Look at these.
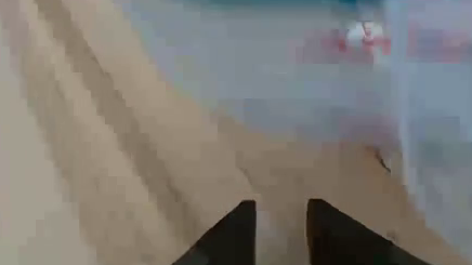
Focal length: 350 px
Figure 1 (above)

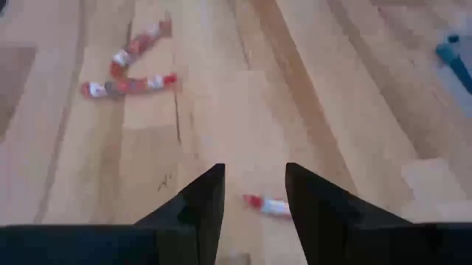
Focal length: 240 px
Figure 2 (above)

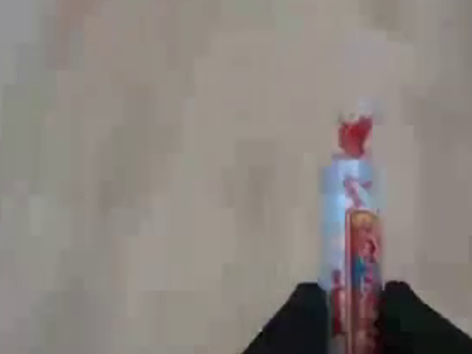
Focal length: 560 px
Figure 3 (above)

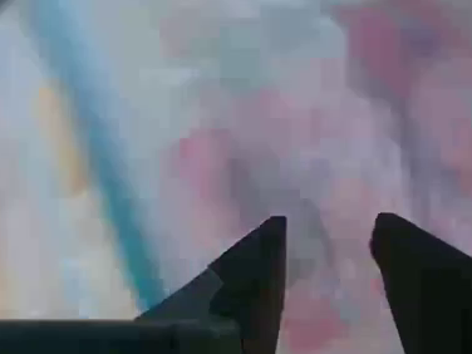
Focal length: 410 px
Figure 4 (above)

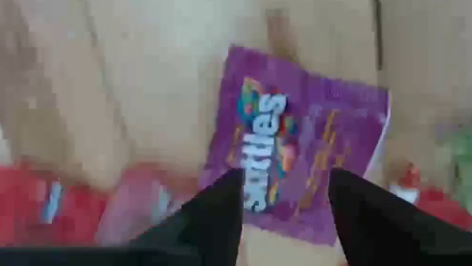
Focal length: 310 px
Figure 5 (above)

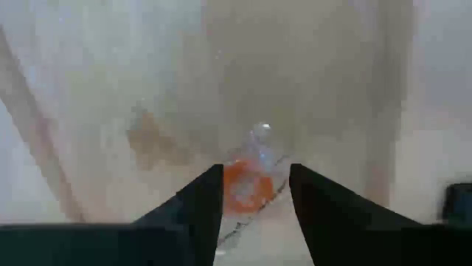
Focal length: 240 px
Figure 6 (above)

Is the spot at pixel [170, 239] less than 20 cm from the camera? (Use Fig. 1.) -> yes
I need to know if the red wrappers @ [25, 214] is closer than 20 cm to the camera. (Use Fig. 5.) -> yes
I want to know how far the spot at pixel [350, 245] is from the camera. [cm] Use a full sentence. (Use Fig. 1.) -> The camera sees the spot at pixel [350, 245] at a depth of 7.2 cm.
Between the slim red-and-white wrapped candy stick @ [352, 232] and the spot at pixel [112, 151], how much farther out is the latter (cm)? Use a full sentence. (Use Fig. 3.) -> The spot at pixel [112, 151] is farther from the camera than the slim red-and-white wrapped candy stick @ [352, 232] by 12.3 cm.
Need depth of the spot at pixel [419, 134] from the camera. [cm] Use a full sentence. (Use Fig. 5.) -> The camera is separated from the spot at pixel [419, 134] by 13.5 cm.
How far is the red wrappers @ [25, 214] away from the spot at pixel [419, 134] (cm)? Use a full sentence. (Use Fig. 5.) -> The actual distance between the red wrappers @ [25, 214] and the spot at pixel [419, 134] is close to 19.6 cm.
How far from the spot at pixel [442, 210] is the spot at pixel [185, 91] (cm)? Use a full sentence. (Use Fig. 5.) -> Between the spot at pixel [185, 91] and the spot at pixel [442, 210], the distance is 13.2 cm.
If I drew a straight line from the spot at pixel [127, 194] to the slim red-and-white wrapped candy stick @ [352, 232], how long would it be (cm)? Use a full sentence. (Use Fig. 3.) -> The segment joining the spot at pixel [127, 194] and the slim red-and-white wrapped candy stick @ [352, 232] has a length of 13.0 cm.
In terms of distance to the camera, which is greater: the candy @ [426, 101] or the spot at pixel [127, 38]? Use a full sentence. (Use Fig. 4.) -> Comparing the spot at pixel [127, 38] and the candy @ [426, 101], the more distant object is the spot at pixel [127, 38].
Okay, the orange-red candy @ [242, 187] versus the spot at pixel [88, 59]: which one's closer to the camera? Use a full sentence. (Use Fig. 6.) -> Between the orange-red candy @ [242, 187] and the spot at pixel [88, 59], the one more in the foreground is the spot at pixel [88, 59].
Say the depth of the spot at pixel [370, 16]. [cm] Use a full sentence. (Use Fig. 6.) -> The image puts the spot at pixel [370, 16] at a depth of 10.4 cm.
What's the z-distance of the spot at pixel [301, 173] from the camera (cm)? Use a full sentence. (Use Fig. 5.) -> The camera is separated from the spot at pixel [301, 173] by 13.7 cm.
